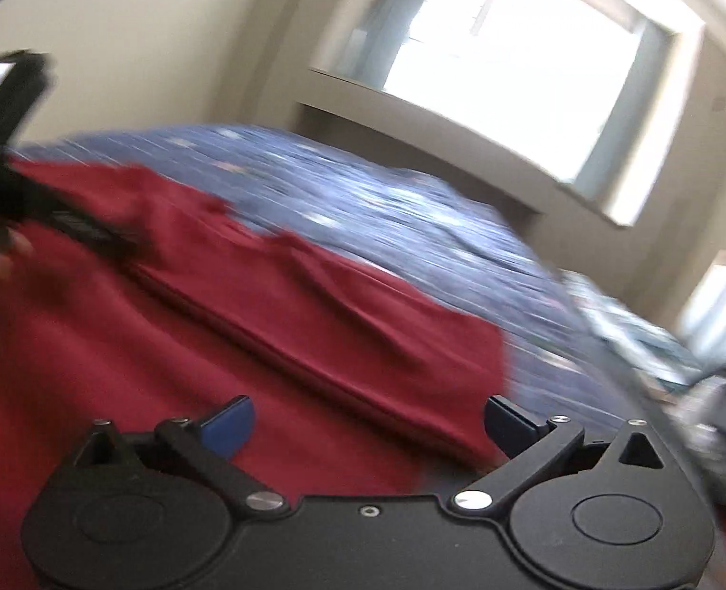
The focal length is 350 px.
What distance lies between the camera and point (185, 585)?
3.2 centimetres

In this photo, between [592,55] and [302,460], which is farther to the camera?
[592,55]

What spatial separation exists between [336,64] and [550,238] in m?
1.619

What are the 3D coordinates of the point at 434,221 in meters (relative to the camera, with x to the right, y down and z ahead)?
(0.151, -0.157, 0.732)

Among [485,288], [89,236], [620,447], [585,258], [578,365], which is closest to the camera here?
[620,447]

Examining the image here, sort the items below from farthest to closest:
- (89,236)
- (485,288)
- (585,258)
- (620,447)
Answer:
(585,258) > (485,288) > (89,236) > (620,447)

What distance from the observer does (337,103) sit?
5.379ft

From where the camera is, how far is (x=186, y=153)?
56.1cm

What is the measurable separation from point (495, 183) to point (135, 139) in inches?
62.35

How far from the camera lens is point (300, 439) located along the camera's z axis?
0.162 metres

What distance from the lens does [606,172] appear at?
71.95 inches

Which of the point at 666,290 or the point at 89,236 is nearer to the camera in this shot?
the point at 89,236

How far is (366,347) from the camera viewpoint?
0.226 m

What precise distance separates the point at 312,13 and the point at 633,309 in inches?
97.75

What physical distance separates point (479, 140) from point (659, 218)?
1152 millimetres

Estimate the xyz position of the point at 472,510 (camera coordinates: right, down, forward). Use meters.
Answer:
(0.019, 0.037, 0.052)

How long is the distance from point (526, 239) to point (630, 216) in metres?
0.661

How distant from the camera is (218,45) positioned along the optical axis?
4.944 ft

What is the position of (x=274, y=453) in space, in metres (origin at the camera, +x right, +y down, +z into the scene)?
(-0.041, 0.072, 0.148)

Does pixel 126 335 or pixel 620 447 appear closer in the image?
pixel 620 447

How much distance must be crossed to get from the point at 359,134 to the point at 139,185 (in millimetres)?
1698

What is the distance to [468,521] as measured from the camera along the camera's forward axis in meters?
0.049

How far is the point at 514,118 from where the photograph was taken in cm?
197.0
